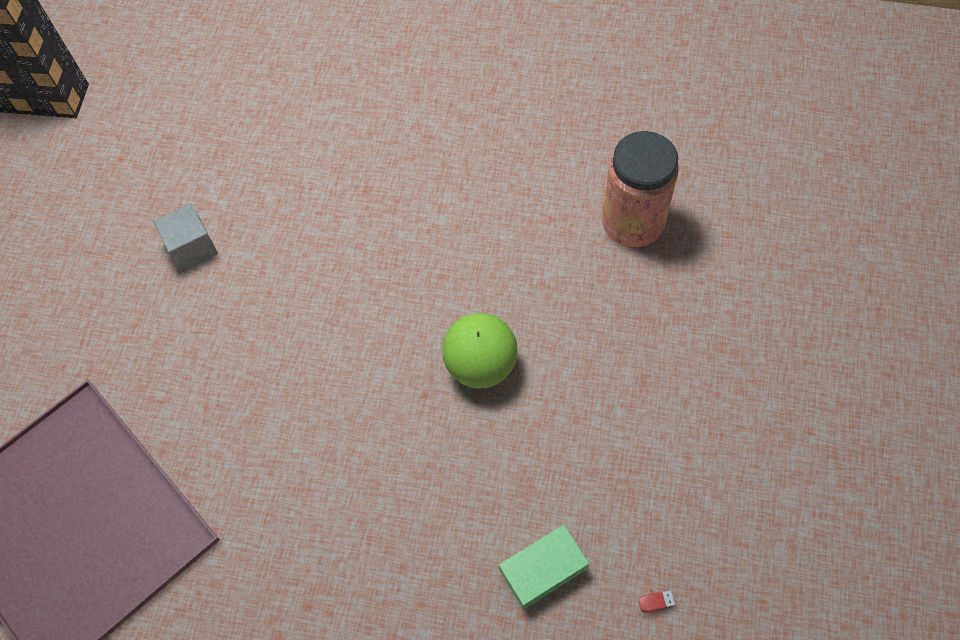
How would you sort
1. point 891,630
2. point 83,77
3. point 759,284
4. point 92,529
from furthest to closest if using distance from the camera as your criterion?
point 83,77 → point 759,284 → point 92,529 → point 891,630

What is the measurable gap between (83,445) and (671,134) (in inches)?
29.89

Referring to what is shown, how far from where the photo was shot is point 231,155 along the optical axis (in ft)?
3.99

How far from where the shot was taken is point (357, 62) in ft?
4.17

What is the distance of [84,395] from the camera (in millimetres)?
1082

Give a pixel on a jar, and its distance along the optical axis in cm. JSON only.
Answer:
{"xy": [639, 188], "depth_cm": 103.1}

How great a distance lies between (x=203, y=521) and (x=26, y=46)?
0.58m

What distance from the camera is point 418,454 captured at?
1043 millimetres

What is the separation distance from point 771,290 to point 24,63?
897 millimetres

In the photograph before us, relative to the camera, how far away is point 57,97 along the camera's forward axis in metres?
1.21

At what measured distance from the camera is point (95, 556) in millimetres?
1006

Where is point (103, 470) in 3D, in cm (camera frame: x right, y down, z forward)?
(-39.5, 15.8, 104.5)

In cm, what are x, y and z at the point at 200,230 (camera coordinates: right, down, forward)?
(-31.3, -10.0, 111.6)

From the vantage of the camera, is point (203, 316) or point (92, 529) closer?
point (92, 529)

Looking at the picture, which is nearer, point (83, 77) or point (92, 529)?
point (92, 529)

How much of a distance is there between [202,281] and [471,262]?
309mm

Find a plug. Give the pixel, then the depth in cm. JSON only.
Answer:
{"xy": [656, 601], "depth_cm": 96.1}

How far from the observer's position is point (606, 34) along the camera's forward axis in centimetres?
127.6

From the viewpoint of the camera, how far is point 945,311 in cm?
109.1
